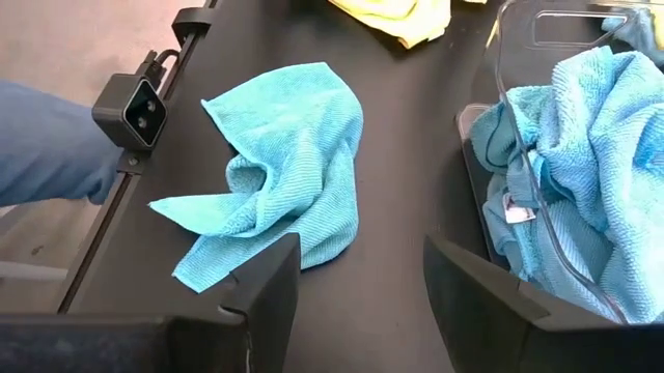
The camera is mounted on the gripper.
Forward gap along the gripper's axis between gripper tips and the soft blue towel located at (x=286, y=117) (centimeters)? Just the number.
17.1

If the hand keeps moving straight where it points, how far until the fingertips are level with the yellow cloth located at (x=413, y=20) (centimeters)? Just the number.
31.9

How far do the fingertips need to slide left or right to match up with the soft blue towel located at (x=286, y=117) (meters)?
left: 0.047

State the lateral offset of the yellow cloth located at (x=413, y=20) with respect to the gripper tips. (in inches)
right: 3.1

